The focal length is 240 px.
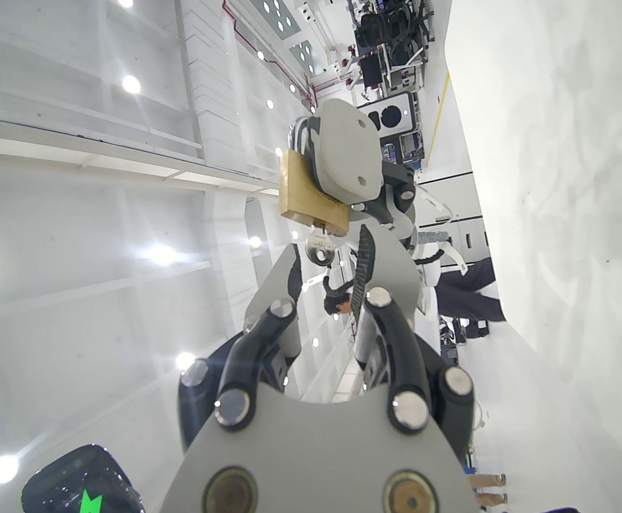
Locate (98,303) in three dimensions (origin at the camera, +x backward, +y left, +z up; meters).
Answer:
(-2.347, 2.185, -0.491)

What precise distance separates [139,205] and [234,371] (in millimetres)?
3505

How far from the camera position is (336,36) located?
446.6cm

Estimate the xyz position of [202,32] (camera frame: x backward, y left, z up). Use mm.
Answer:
(-3343, 1704, 3519)

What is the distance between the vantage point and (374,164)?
0.428ft

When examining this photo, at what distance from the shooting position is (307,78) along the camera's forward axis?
571.9 cm

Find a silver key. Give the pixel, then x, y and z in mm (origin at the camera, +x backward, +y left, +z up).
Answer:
(321, 248), at (-126, -6, 5)

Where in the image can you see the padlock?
(304,192)

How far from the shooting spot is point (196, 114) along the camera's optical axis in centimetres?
347.2

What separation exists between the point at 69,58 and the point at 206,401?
4.050 m

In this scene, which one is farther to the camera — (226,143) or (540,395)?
(226,143)

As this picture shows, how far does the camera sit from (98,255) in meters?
2.421

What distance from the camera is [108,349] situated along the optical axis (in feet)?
7.763

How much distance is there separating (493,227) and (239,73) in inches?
196.77

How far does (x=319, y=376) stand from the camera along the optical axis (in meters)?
5.503

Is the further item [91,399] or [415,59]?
[415,59]

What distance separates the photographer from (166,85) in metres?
3.177

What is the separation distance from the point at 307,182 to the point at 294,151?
17 mm

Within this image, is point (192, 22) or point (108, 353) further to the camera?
point (192, 22)
